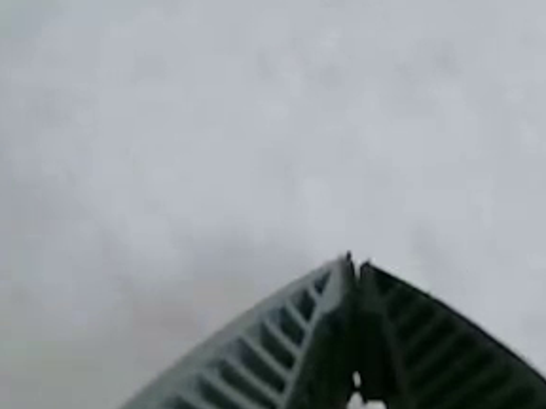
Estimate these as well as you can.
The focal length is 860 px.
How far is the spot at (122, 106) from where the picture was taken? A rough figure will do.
15 cm.
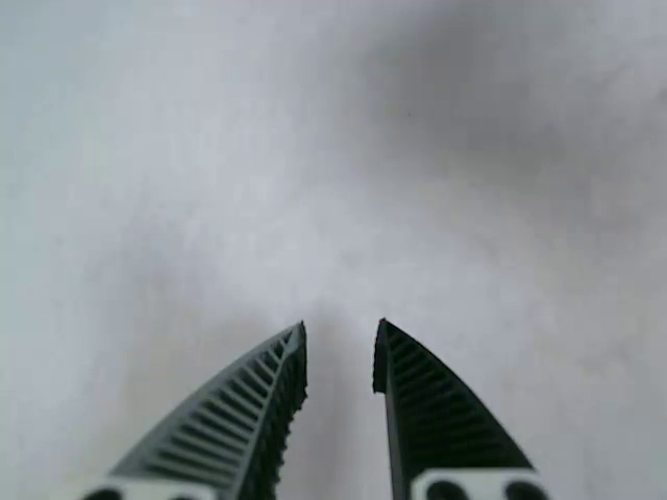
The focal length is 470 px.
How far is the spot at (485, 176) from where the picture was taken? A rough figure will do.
15 cm.
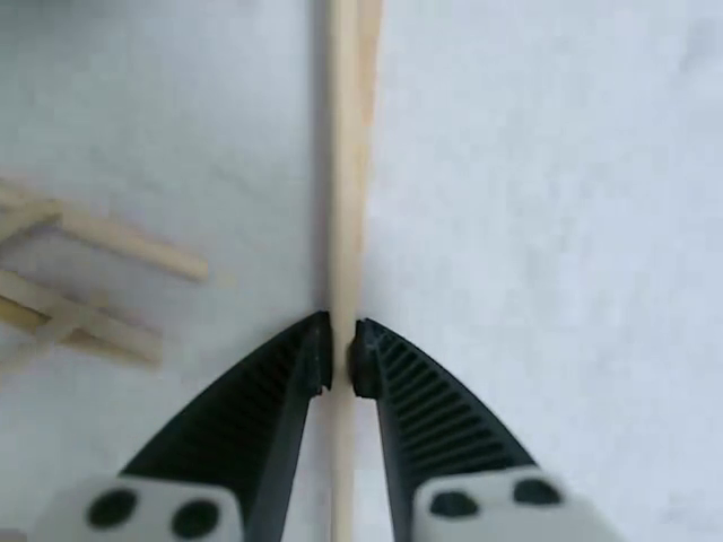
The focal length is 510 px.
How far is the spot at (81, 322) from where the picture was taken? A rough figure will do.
12 cm.
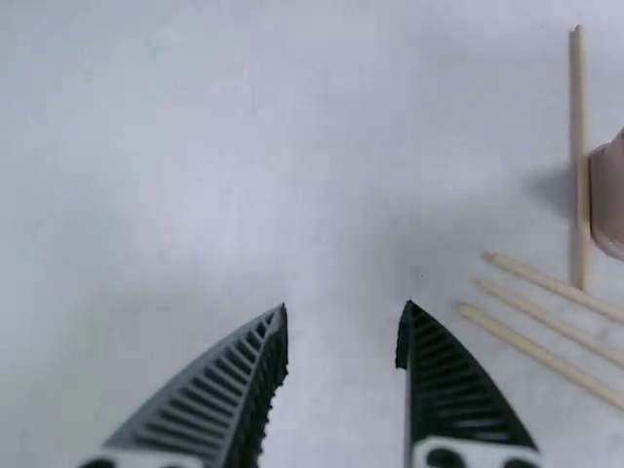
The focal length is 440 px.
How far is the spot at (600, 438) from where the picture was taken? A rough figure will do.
17 cm.
